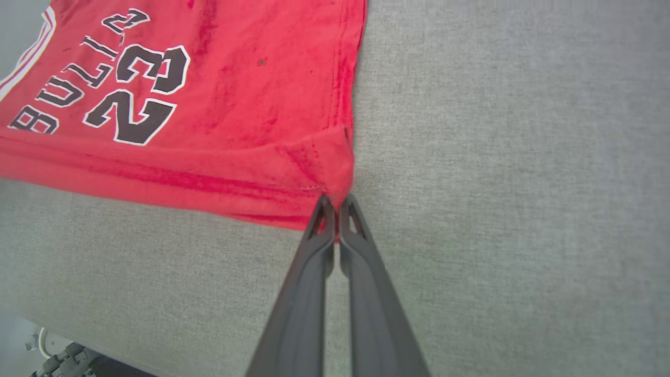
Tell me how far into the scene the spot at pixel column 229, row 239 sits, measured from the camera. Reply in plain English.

Looking through the camera, the spot at pixel column 229, row 239 is about 0.174 m away.

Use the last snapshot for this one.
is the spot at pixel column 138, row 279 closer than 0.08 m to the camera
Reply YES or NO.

NO

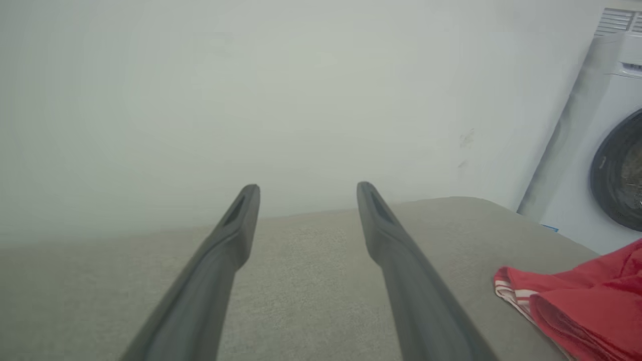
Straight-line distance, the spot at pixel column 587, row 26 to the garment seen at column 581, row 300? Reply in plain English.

The Euclidean distance from the spot at pixel column 587, row 26 to the garment seen at column 581, row 300 measures 1.052 m.

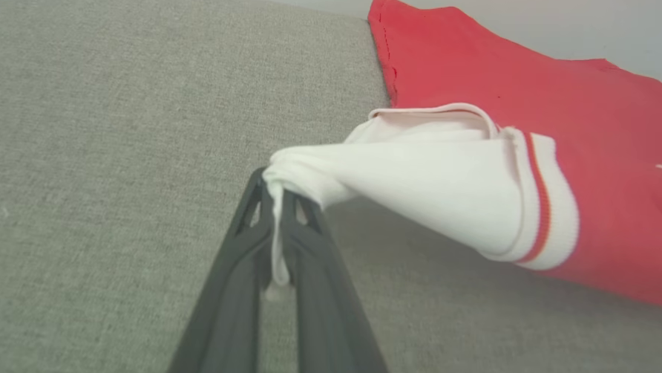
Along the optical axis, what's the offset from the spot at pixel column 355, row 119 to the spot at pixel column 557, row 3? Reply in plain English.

Relative to the spot at pixel column 355, row 119, the spot at pixel column 557, row 3 is further back by 0.251 m.

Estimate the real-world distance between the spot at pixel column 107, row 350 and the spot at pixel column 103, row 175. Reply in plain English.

From the spot at pixel column 107, row 350 to the spot at pixel column 103, row 175 it is 0.079 m.

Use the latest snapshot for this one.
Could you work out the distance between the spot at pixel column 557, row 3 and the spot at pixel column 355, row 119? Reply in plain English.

The spot at pixel column 355, row 119 lies at a distance from the spot at pixel column 557, row 3 of about 0.430 m.

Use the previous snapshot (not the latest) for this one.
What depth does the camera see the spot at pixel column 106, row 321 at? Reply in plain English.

The camera is separated from the spot at pixel column 106, row 321 by 0.209 m.

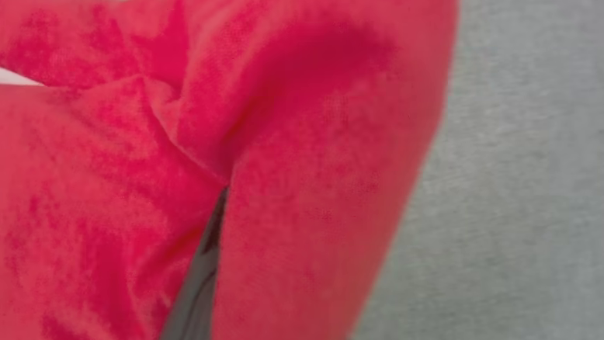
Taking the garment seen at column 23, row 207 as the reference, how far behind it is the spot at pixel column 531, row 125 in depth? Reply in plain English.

The spot at pixel column 531, row 125 sits deeper in the scene than the garment seen at column 23, row 207, by 0.035 m.

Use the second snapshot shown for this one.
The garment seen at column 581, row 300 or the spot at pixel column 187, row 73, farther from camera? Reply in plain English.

Of the pair the garment seen at column 581, row 300 and the spot at pixel column 187, row 73, the one farther out is the spot at pixel column 187, row 73.

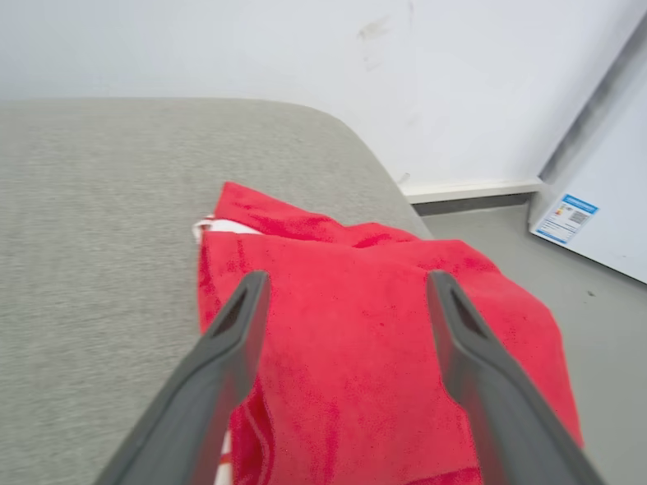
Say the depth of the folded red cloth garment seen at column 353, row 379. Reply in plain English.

The distance between the camera and the folded red cloth garment seen at column 353, row 379 comes out to 0.161 m.

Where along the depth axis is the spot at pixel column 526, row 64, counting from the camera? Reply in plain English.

The distance between the camera and the spot at pixel column 526, row 64 comes out to 0.662 m.

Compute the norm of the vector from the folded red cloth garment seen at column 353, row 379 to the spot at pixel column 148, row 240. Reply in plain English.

A string stretched from the folded red cloth garment seen at column 353, row 379 to the spot at pixel column 148, row 240 would measure 0.146 m.

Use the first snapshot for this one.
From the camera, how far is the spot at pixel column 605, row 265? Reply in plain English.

The spot at pixel column 605, row 265 lies at roughly 0.129 m from the camera.

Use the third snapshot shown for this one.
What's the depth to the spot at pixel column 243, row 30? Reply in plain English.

From the lens, the spot at pixel column 243, row 30 is about 0.275 m away.

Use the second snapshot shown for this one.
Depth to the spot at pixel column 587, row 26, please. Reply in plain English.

The estimated depth of the spot at pixel column 587, row 26 from the camera is 0.778 m.

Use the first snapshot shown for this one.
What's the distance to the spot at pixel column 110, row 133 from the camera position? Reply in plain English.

Along the camera's viewing axis, the spot at pixel column 110, row 133 is 0.200 m out.

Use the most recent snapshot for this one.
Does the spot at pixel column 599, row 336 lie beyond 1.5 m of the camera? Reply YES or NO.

NO

